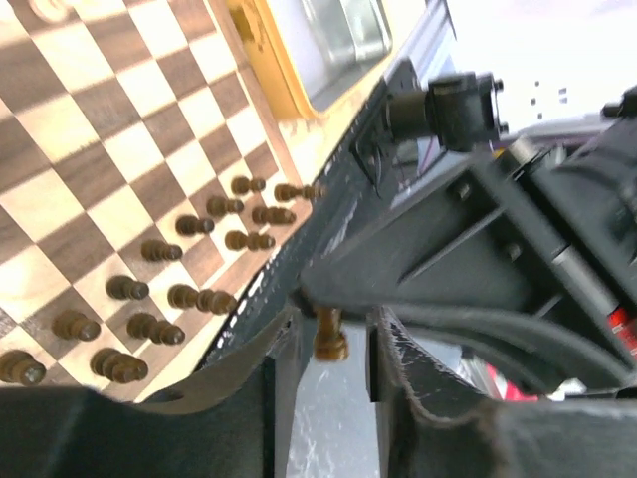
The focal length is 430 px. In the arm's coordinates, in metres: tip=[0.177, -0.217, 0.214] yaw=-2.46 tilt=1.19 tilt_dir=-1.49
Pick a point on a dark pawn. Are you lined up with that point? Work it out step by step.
Dark pawn: at (17, 368)
Where the gripper would land if it went straight down: (335, 314)
Offset right in the image: about -0.042 m
Offset up in the image: about -0.034 m
Image right, in the arm's axes = (cos(yaw), sin(yaw)) = (cos(-2.46), sin(-2.46)) = (-0.777, -0.630)
Image up, in the arm's axes = (-sin(yaw), cos(yaw)) = (0.630, -0.777)
Move = offset right * image right + offset up * image up = -0.042 * (-0.777, -0.630) + (-0.034) * (0.630, -0.777) = (0.011, 0.053) m
New position = tip + move = (0.177, -0.217) + (0.011, 0.053) = (0.188, -0.164) m
Length of the move = sqrt(0.011^2 + 0.053^2) = 0.054 m
Lined up (within 0.02 m)? 0.054 >= 0.02, so no
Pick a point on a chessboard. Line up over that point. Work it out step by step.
Chessboard: at (122, 196)
Where the gripper would land if it went straight down: (335, 314)
Offset right in the image: about 0.012 m (measured parallel to the ground, though from here the point appears left of the landing spot)
Offset up in the image: about 0.058 m
Image right, in the arm's axes = (cos(yaw), sin(yaw)) = (cos(-2.46), sin(-2.46)) = (-0.777, -0.630)
Image up, in the arm's axes = (-sin(yaw), cos(yaw)) = (0.630, -0.777)
Move = offset right * image right + offset up * image up = 0.012 * (-0.777, -0.630) + 0.058 * (0.630, -0.777) = (0.027, -0.053) m
New position = tip + move = (0.177, -0.217) + (0.027, -0.053) = (0.204, -0.270) m
Length of the move = sqrt(0.027^2 + (-0.053)^2) = 0.059 m
Lined up already (within 0.02 m)? 0.059 >= 0.02, so no
